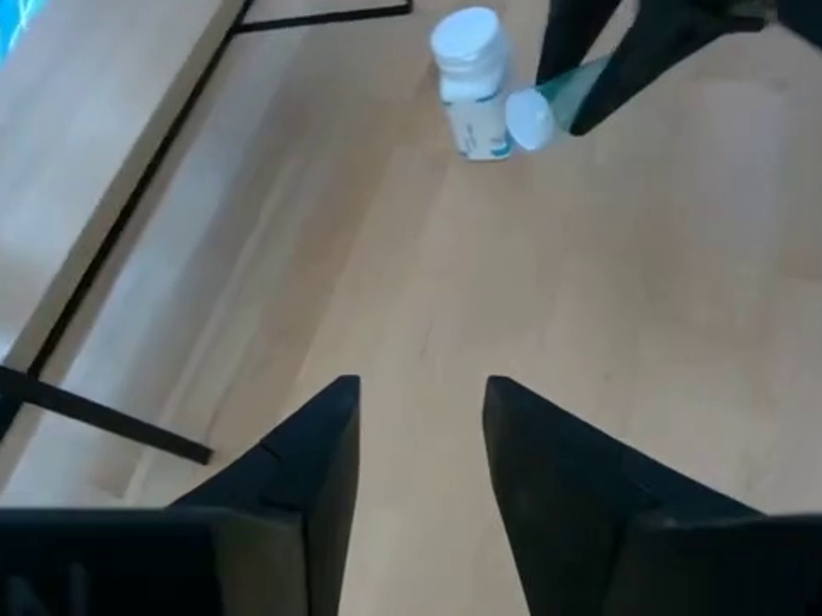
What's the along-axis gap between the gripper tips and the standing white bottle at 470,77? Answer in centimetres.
approximately 24.6cm
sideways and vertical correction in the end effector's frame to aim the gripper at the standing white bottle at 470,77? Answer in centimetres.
right by 4.5cm, up by 7.4cm
